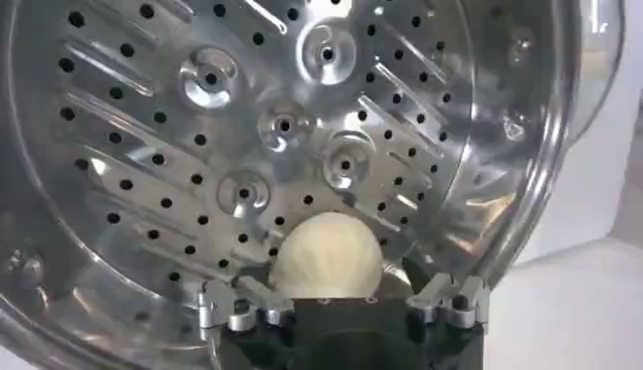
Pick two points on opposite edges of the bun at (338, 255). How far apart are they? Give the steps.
Physical size ≈ 7.0 cm
Edge pixels: (278, 255), (382, 255)
Size in pixels = 382 − 278 = 104 px
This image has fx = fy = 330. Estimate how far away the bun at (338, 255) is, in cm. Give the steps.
Distance from the camera = focal length × physical size ÷ size in pixels = 330 × 7.0 ÷ 104 = 22.2 cm
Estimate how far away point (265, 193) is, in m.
0.222
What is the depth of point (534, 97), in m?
0.185
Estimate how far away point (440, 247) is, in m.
0.242
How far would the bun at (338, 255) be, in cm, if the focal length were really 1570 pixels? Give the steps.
Distance from the camera = focal length × physical size ÷ size in pixels = 1570 × 7.0 ÷ 104 = 105.7 cm
